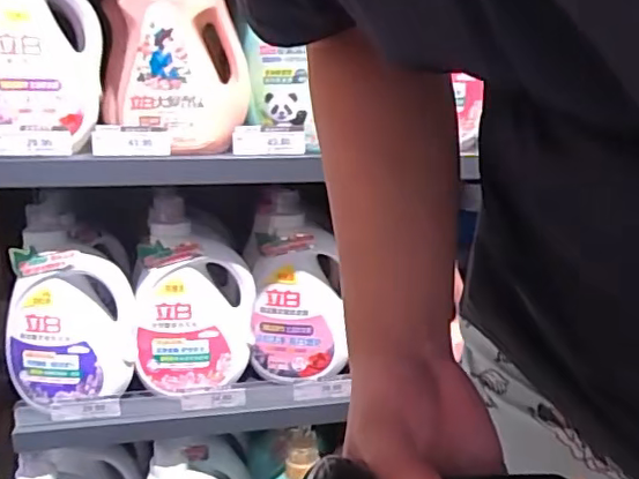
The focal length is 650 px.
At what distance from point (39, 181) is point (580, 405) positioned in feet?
2.62

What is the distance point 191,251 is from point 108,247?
212 mm

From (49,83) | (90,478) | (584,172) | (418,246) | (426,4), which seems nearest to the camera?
(426,4)

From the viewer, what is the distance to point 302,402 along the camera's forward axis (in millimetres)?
1032

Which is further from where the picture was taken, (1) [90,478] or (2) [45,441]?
(1) [90,478]

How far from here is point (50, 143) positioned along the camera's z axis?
88.9 centimetres

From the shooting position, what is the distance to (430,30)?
0.924 ft

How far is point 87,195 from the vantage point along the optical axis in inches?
45.20

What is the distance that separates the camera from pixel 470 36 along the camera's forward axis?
0.27 metres

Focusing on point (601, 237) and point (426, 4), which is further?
point (601, 237)

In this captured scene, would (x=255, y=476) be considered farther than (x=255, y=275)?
Yes

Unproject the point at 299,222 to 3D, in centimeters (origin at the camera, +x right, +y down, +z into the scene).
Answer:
(-3.3, -2.7, 106.7)

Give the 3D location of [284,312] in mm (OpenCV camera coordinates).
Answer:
(-57, 119, 1051)

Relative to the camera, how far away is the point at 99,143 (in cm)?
88.2

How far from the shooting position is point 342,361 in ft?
3.48

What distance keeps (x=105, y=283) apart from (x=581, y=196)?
0.81 metres

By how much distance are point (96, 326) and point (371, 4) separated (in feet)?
2.59

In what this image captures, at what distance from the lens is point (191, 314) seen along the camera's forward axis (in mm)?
995

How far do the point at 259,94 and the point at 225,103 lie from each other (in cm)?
5.3

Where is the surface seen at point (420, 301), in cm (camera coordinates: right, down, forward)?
(5.7, 3.6, 37.1)

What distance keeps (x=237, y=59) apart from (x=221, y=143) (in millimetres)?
121

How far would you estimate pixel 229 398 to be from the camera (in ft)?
3.25

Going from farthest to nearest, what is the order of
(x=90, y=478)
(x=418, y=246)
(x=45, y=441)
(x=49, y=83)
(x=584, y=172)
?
(x=90, y=478)
(x=45, y=441)
(x=49, y=83)
(x=418, y=246)
(x=584, y=172)
